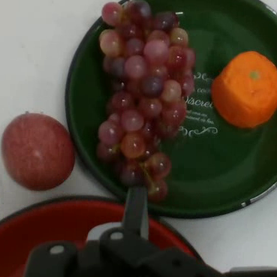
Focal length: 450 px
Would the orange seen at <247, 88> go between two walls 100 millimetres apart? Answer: yes
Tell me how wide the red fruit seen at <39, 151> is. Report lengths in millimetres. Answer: about 58 millimetres
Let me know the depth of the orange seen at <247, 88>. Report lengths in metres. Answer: about 0.385 metres
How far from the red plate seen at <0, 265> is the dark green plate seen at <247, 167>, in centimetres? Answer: about 22.9 centimetres
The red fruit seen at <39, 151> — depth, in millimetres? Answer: about 369 millimetres
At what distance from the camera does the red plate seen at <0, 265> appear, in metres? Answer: about 0.384 metres
